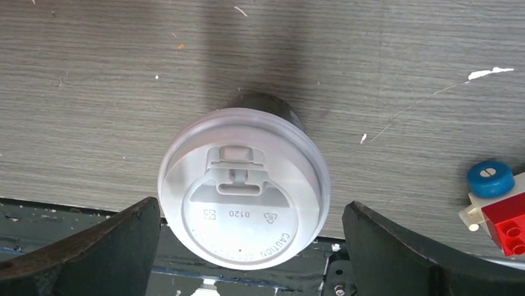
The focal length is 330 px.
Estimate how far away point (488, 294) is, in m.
0.057
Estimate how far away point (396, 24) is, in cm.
20.9
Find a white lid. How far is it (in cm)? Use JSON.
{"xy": [244, 186], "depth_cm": 15.6}
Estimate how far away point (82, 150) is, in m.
0.278
